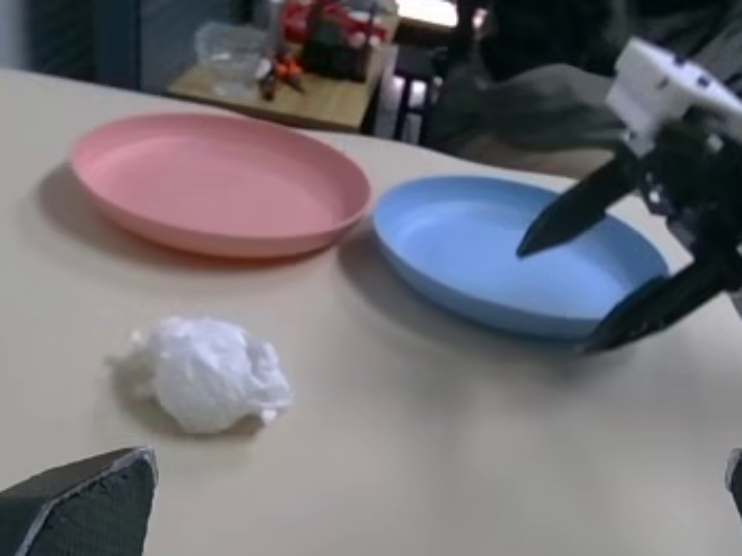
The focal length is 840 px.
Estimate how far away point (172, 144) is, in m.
0.577
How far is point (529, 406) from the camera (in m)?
0.409
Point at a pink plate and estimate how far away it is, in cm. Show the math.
Location: (225, 187)
Endpoints: (75, 171), (367, 200)
Span in pixels = sqrt((367 - 75)**2 + (200 - 171)**2) = 293 px
True span ~ 18.2 cm
Depth = focal length * true span / span in pixels = 840 * 18.2 / 293 = 52.2 cm
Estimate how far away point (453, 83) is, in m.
1.180
